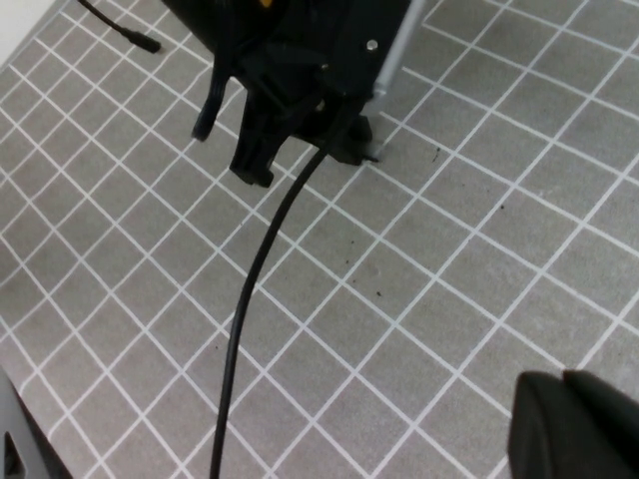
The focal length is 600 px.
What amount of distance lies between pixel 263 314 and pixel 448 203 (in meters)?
0.141

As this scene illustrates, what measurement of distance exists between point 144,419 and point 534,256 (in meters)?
0.255

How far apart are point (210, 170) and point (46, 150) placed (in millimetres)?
143

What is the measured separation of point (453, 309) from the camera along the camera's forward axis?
359 mm

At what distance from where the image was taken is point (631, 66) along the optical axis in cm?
41.6

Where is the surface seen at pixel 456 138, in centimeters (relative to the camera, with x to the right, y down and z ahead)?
(10.0, -7.4, 41.5)

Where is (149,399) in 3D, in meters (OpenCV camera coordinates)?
(-0.099, 0.094, 0.369)

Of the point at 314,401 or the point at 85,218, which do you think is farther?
the point at 85,218

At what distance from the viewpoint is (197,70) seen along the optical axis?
1.612ft

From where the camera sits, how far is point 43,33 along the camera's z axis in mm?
548

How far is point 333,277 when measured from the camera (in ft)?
1.258

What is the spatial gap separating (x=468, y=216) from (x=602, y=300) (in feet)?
0.301

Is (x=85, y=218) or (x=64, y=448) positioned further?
(x=85, y=218)

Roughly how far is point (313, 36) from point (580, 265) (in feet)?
0.690

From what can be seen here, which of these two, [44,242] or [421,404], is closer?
[421,404]

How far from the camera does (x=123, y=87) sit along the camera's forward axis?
0.497m

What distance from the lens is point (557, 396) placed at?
10.1 centimetres

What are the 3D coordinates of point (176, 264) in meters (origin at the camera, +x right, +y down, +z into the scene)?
(-0.092, 0.013, 0.410)

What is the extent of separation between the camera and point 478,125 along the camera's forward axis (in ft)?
1.368

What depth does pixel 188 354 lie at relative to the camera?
14.87 inches
